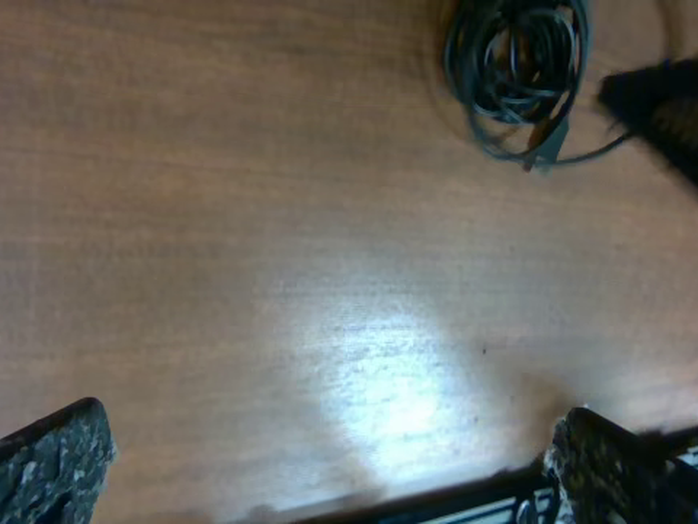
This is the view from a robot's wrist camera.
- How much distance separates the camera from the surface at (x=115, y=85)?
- 21.1cm
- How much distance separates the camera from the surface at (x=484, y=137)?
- 30.3cm
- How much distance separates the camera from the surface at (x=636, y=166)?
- 37.1cm
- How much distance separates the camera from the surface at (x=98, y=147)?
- 21.5cm
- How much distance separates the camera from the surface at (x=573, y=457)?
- 9.2cm
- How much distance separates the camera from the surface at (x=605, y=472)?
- 8.2cm
